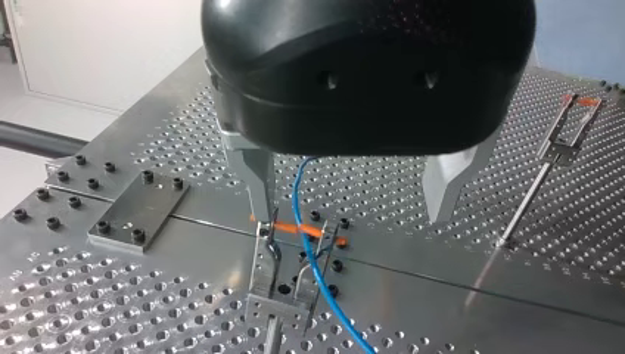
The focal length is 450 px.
### Measure how much further back point [130, 124] is relative to the clip @ [285, 278]. [mm] A rough figure will do. Just the number.
147

### At what distance from the camera does the bolted plate @ [136, 214] appear, in mm? A rough figure will do. Just the number.
402

### Distance between the clip @ [285, 278] and point [518, 258] please
[mm] A rough figure will do. Just the number.
241

### how far away is point [130, 124] from the bolted plate @ [136, 214]
[mm] A rough figure will do. Just the number.
167

